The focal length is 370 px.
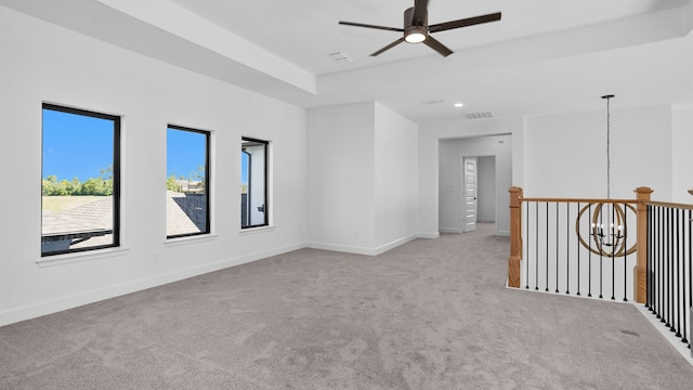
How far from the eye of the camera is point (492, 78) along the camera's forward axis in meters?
4.98

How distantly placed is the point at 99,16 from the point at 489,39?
13.6 feet

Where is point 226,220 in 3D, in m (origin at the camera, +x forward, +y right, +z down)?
(5.31, -1.74, 0.37)

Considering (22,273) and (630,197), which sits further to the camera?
(630,197)

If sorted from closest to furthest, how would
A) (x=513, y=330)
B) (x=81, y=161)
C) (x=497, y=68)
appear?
1. (x=513, y=330)
2. (x=81, y=161)
3. (x=497, y=68)

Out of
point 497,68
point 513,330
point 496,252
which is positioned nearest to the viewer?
point 513,330

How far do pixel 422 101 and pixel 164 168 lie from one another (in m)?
4.18

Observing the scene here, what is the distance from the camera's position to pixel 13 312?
3.13m

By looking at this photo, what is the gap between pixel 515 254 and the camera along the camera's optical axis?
13.9 ft

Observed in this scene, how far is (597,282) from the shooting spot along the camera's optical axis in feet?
22.0

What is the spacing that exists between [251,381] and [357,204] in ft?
14.4

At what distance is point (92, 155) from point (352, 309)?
3.18 metres

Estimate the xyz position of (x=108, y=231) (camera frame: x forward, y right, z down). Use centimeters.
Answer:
(403, -262, 40)

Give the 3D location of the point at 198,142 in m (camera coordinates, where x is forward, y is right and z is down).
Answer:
(5.07, -2.05, -0.73)

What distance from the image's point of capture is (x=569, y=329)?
2910 millimetres

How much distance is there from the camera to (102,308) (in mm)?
3496

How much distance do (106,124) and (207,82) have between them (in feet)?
4.68

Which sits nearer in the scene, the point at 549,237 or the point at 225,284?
the point at 225,284

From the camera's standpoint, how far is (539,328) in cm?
294

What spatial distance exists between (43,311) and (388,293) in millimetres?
3268

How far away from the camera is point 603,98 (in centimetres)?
604

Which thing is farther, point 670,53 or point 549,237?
point 549,237

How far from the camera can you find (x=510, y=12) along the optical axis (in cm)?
380
